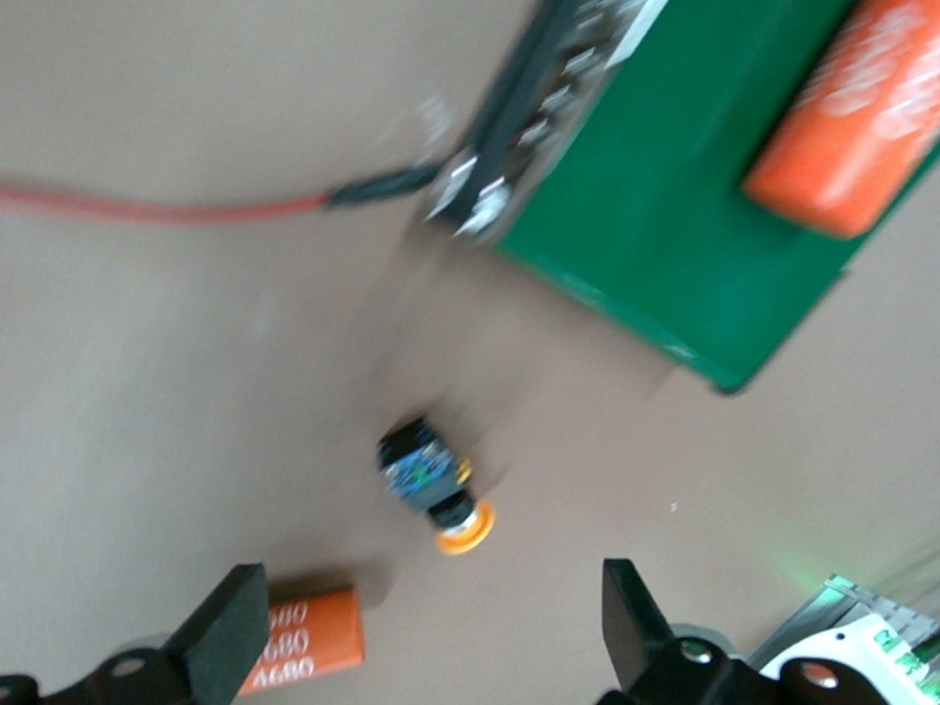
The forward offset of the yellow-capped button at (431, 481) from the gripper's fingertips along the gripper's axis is 15 cm.
